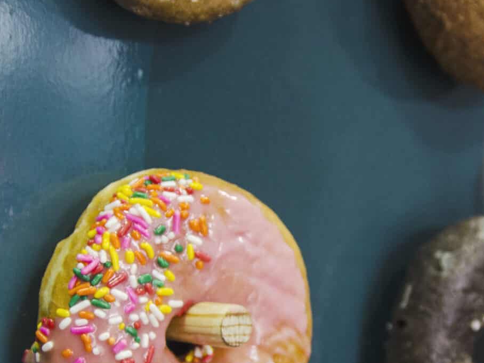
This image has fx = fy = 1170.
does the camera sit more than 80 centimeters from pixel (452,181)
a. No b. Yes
a
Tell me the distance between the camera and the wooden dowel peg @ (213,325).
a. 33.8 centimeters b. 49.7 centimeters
a
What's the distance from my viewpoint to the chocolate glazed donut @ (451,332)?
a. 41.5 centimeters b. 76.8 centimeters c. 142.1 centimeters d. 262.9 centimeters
a
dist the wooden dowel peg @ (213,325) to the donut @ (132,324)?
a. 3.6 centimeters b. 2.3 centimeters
b
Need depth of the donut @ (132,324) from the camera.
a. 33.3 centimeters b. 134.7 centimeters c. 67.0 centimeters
a
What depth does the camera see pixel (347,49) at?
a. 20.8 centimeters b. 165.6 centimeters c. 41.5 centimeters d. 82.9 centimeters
c
